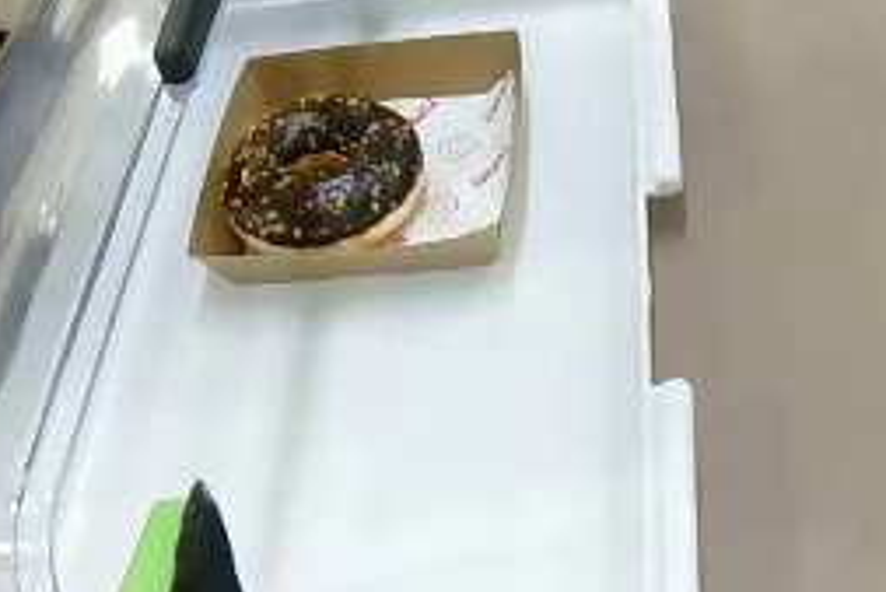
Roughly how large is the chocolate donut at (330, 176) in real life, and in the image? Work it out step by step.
Actual size ≈ 9.2 cm
Opposite edges: (225, 173), (421, 173)
Size in the image = 421 - 225 = 196 px
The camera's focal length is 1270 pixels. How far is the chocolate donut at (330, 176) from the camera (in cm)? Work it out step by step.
Distance from the camera = focal length × actual size / size in the image = 1270 × 9.2 / 196 = 59.6 cm
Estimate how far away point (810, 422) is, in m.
0.463
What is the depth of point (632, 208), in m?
0.538
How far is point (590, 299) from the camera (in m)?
0.517
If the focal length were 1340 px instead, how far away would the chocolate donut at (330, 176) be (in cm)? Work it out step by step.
Distance from the camera = focal length × actual size / size in the image = 1340 × 9.2 / 196 = 62.9 cm
